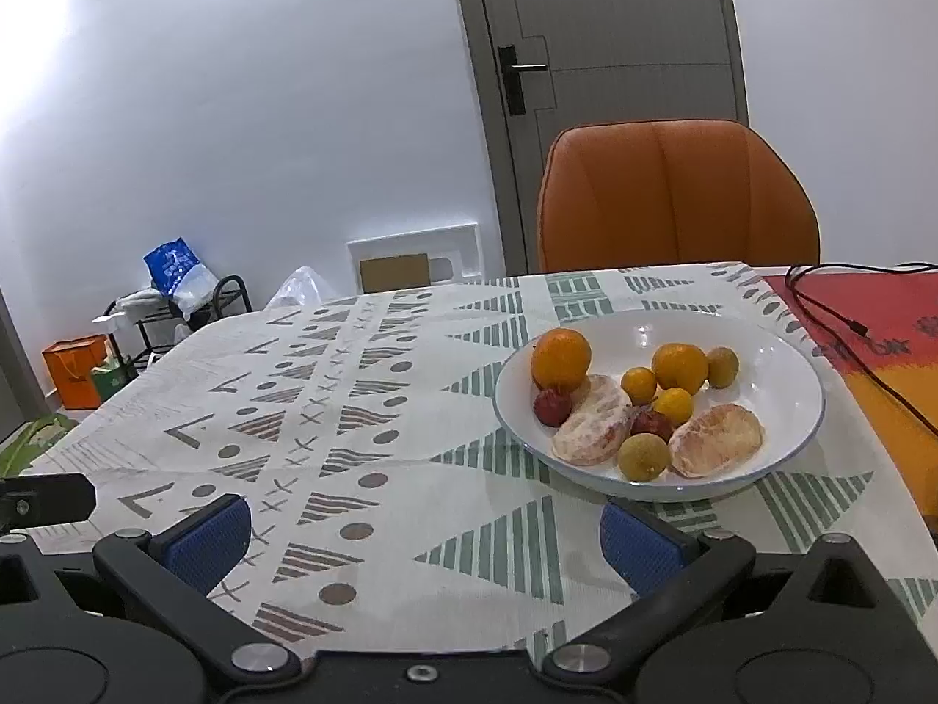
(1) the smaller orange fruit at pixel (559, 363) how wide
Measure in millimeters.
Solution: 38
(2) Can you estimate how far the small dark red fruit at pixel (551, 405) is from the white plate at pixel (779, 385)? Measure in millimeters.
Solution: 153
